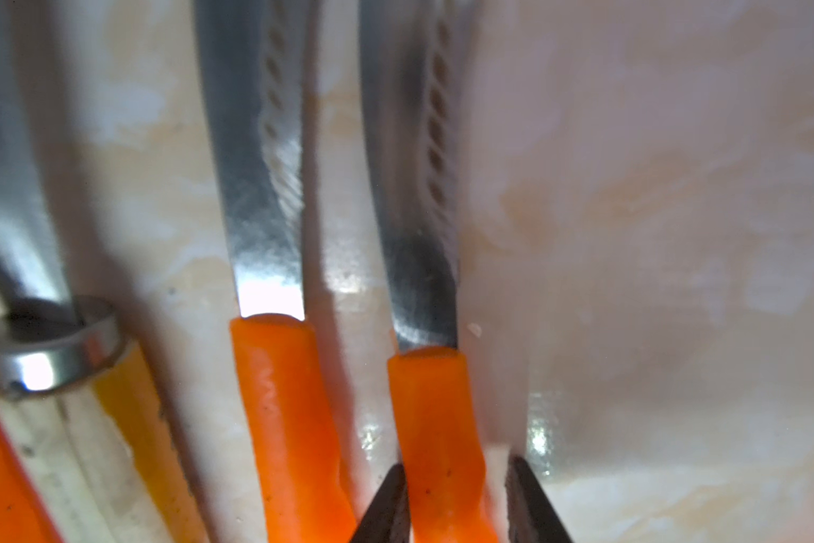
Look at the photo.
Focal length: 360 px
Q1. What vertical correction in the tool frame aligns the tool tip with the wooden handle @ (90, 434), in mm?
A1. up 32 mm

Q2. Tell me the sideways distance I'd have to cover to line up with the wooden handle @ (90, 434). (in mm)
A2. left 72 mm

Q3. What's the range from the camera to the wooden handle @ (90, 434), in mm?
A3. approx. 69 mm

